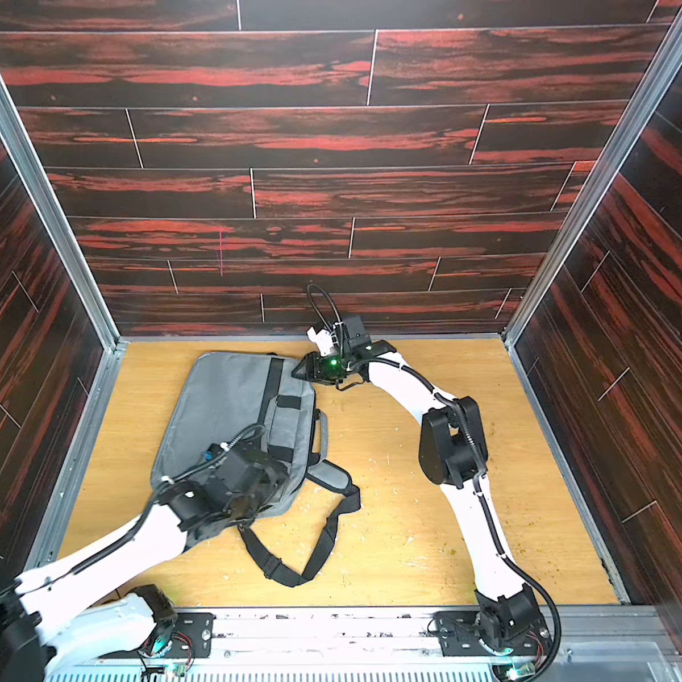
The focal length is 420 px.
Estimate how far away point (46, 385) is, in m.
0.94
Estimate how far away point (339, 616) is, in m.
0.78
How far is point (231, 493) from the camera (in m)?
0.60
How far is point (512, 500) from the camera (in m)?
0.91
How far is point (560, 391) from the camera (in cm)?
104.2
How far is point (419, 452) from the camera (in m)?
0.70
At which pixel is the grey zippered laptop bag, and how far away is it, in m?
(204, 395), 1.032 m
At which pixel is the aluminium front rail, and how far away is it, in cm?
(272, 644), 75.1 cm
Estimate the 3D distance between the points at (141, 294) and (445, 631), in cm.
104.2
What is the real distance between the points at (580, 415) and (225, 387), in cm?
84.0
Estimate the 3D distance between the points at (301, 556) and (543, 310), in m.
0.89
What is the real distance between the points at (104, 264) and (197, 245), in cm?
25.6
